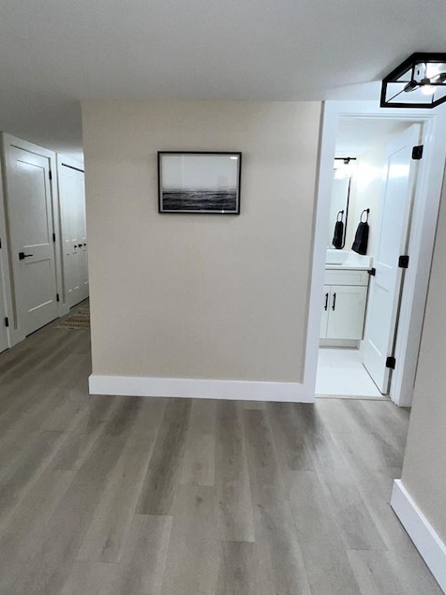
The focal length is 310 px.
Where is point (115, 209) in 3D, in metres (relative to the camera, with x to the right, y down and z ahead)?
(-0.78, -0.65, 2.14)

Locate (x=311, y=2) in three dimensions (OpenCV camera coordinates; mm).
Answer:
(318, -1074, 1055)

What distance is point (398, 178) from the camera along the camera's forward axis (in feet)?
8.11

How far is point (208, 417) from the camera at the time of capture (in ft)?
7.39

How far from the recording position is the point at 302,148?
2077mm

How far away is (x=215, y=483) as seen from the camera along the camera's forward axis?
1702mm

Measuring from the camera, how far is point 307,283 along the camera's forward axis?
2303 millimetres

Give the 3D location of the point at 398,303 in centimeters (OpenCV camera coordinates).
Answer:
(137, 3, 249)

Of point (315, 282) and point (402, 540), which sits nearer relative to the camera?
point (402, 540)

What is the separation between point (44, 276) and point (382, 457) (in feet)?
12.7

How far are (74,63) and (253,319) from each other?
75.6 inches

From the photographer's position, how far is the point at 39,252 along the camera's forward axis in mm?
3600

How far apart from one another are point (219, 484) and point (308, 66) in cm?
223

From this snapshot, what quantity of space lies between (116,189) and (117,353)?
49.2 inches

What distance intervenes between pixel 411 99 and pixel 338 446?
82.6 inches

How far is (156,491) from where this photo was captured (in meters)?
1.63

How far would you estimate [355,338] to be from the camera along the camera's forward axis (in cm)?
346

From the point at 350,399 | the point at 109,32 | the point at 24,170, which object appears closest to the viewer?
the point at 109,32

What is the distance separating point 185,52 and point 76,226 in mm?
3789

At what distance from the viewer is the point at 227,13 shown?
110 cm

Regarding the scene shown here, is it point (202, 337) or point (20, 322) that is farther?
point (20, 322)

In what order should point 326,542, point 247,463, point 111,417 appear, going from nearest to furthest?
point 326,542, point 247,463, point 111,417
